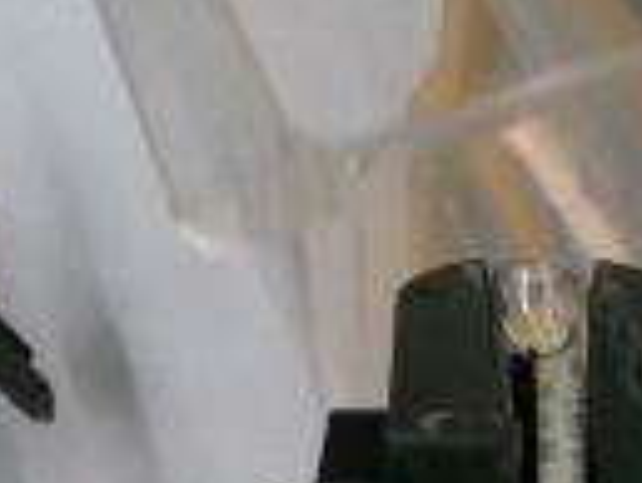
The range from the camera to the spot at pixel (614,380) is 8cm.
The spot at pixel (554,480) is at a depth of 9cm.
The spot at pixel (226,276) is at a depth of 44cm.
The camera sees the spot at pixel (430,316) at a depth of 9cm.
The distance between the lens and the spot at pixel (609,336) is 9cm.
